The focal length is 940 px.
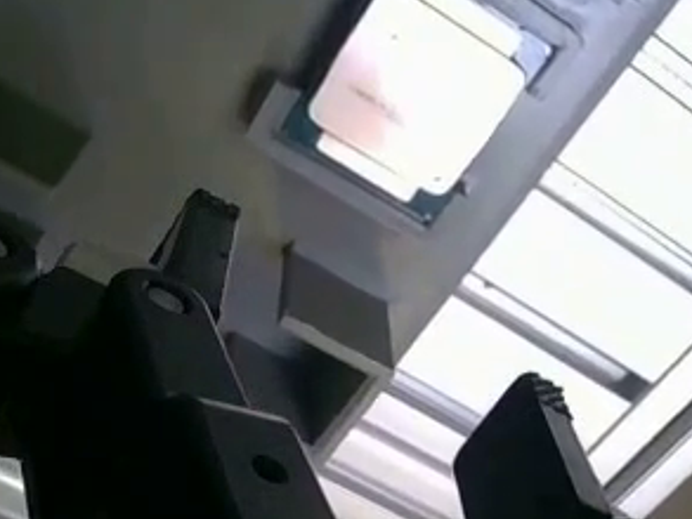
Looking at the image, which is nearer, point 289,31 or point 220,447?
point 220,447

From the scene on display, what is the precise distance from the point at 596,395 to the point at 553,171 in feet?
0.256

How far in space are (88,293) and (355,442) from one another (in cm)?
20.2

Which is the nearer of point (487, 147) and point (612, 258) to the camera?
point (487, 147)

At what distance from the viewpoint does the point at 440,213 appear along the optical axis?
0.246 m

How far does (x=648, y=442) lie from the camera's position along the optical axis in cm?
30.4

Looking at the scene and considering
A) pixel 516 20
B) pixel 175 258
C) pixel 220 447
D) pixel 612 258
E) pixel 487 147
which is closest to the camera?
pixel 220 447

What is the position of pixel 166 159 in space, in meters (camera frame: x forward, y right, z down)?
(0.251, -0.047, -0.026)

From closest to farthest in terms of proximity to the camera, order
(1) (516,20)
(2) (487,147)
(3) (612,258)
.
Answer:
(1) (516,20) < (2) (487,147) < (3) (612,258)

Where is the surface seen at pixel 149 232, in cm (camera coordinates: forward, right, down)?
(26.0, -5.4, -0.7)

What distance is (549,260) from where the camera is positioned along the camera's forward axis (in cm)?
27.4

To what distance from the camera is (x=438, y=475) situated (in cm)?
30.8

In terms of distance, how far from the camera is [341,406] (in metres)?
0.244

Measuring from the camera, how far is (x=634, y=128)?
0.846 ft

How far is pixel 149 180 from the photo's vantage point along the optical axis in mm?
253

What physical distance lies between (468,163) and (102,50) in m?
0.096

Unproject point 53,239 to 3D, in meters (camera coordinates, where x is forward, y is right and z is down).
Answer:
(0.261, -0.081, -0.005)

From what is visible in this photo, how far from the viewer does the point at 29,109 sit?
244 mm

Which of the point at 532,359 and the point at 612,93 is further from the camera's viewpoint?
the point at 532,359

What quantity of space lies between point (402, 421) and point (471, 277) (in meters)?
0.055

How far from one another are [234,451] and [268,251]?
7.13 inches

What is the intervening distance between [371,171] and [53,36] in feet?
0.281

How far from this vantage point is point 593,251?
27.3 cm
